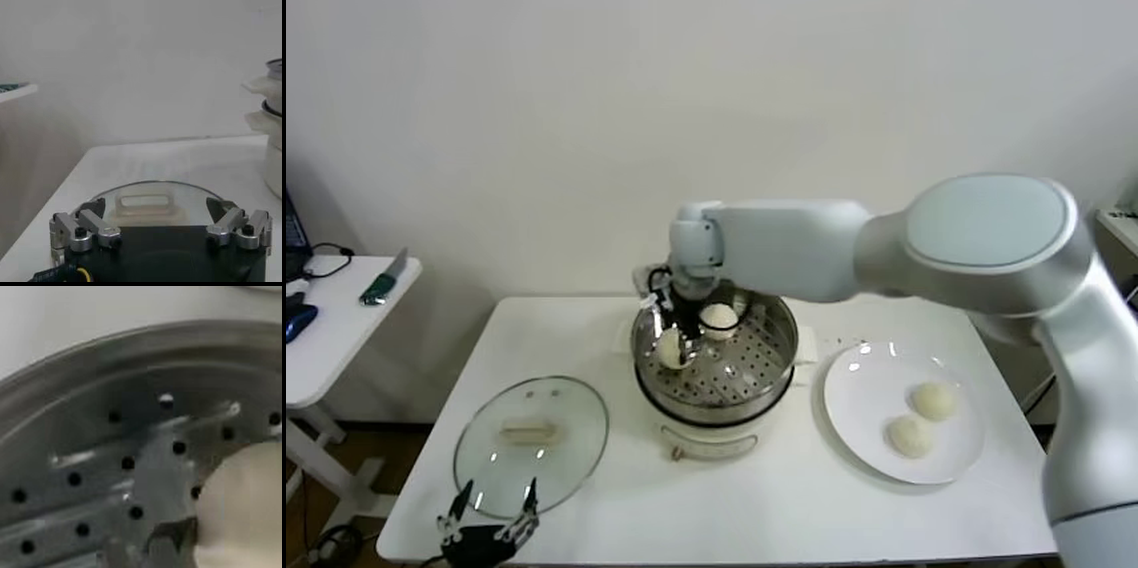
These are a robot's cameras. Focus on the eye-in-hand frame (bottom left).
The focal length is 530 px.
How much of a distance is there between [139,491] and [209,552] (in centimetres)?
4.6

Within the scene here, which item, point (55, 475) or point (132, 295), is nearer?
point (55, 475)

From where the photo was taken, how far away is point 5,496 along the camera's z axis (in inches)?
9.81

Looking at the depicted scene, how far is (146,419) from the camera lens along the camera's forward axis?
25.2cm

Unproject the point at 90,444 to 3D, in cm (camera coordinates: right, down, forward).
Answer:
(-2.2, 0.7, 25.2)

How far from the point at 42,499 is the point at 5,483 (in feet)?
0.06

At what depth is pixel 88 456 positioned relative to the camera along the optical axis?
0.826 ft

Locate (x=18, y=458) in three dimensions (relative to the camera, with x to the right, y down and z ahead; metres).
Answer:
(-0.052, 0.013, 0.247)

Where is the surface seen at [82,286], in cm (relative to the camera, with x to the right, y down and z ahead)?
(-4.1, -10.2, 39.5)

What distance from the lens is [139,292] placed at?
0.40m

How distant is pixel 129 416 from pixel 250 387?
0.06m

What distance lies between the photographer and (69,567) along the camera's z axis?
250 millimetres

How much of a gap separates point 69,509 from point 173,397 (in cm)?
6.9

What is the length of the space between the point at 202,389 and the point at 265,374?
0.03 meters

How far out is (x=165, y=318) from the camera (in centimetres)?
39.7

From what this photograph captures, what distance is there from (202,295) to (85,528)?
21.8cm

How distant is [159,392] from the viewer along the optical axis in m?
0.25

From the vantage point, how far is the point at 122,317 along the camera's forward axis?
0.40m

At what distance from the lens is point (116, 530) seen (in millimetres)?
251
